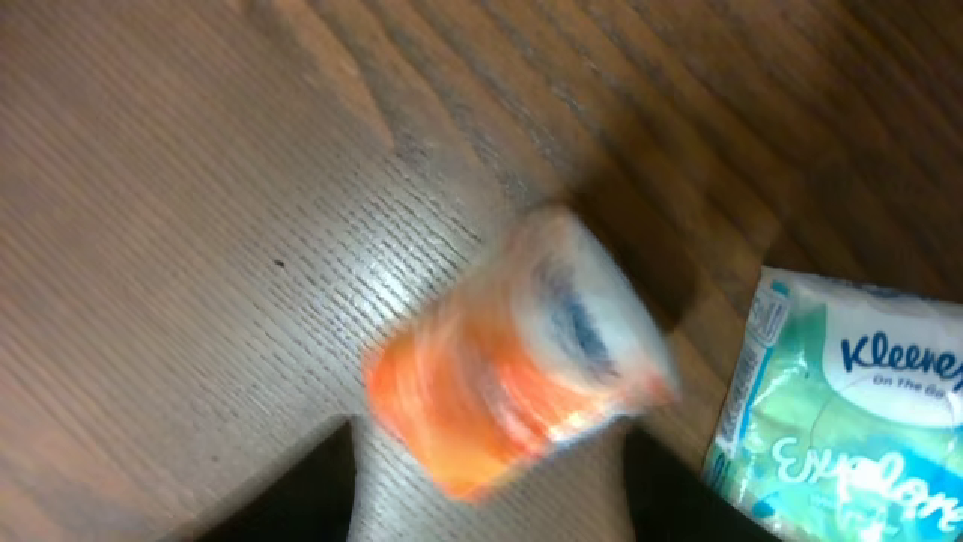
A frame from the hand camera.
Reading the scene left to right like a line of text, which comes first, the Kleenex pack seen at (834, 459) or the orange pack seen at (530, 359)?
The orange pack.
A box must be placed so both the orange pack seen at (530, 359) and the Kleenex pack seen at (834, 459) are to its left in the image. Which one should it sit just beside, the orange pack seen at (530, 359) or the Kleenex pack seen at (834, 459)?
The Kleenex pack.
